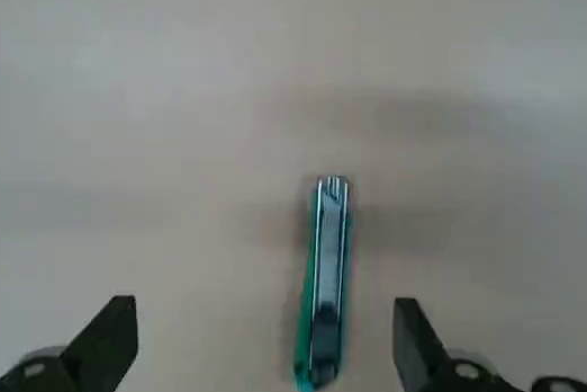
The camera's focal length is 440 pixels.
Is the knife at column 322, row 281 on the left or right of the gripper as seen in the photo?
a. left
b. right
b
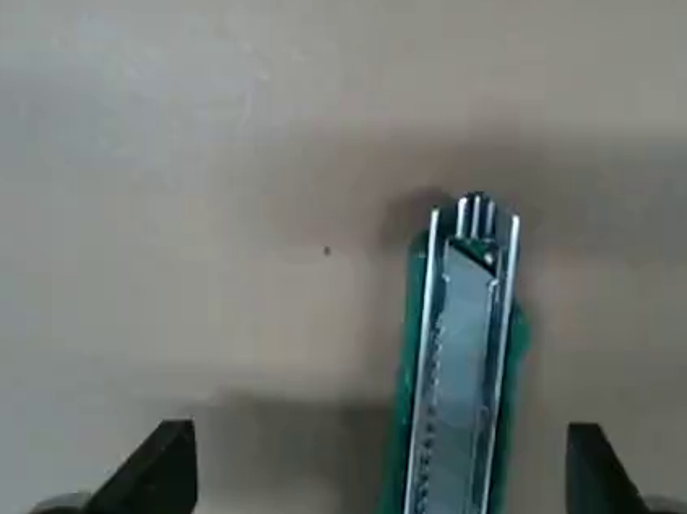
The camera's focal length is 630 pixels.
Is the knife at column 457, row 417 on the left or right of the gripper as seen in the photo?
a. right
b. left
a
